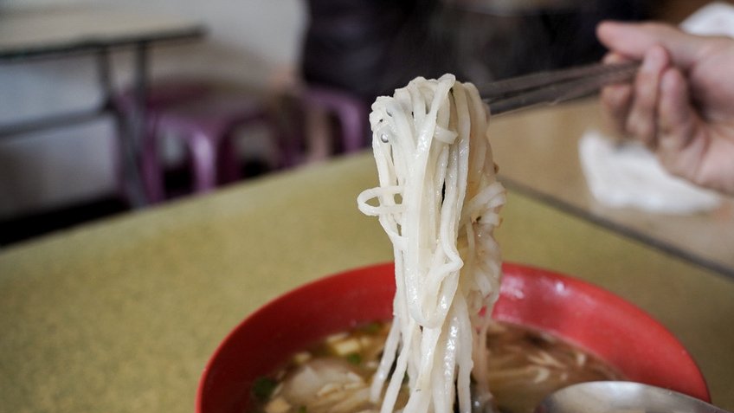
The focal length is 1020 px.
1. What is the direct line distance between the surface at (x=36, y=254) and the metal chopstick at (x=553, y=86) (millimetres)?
358 mm
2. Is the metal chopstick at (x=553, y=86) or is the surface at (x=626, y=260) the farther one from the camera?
the surface at (x=626, y=260)
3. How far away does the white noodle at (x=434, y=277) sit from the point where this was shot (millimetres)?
425 mm
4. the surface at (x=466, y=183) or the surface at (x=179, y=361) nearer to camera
the surface at (x=466, y=183)
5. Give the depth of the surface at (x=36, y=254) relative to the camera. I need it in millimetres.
637 mm
